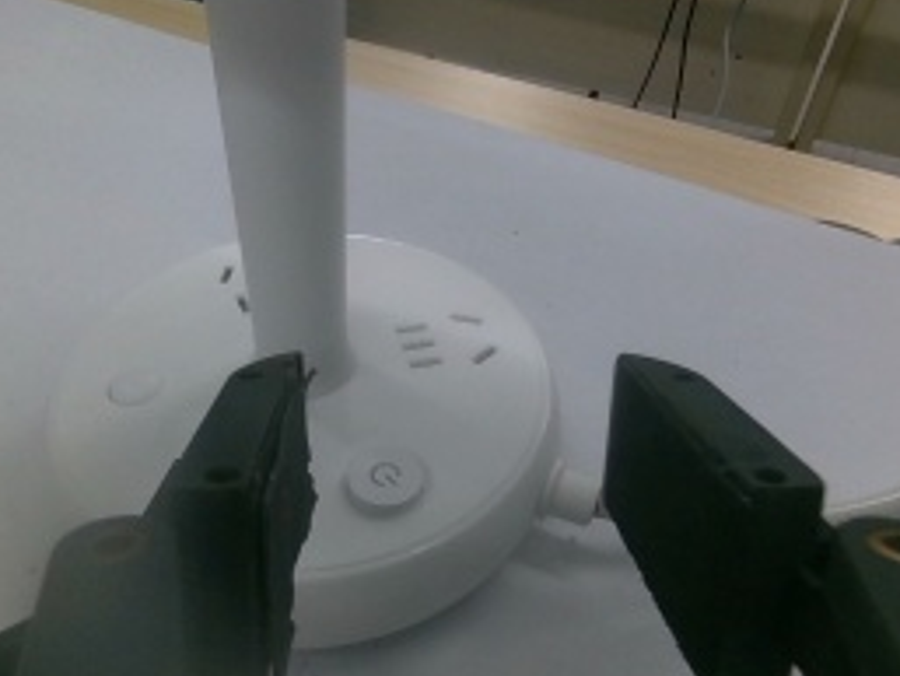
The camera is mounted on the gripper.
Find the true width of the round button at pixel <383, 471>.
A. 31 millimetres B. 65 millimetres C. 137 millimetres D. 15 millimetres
D
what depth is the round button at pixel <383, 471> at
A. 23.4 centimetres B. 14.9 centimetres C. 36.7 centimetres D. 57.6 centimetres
B
